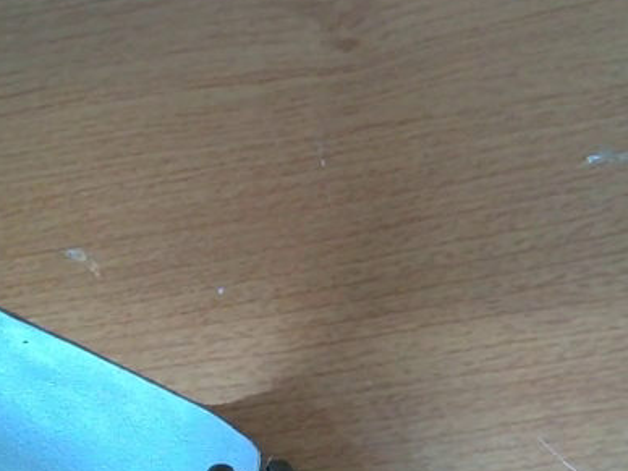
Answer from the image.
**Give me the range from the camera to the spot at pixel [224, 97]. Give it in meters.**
0.125

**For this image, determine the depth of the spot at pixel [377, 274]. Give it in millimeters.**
127

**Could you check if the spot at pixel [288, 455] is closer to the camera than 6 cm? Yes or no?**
no

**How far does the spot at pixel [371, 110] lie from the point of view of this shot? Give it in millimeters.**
125

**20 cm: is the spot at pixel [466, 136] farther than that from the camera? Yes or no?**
no

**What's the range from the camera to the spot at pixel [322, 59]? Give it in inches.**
4.9

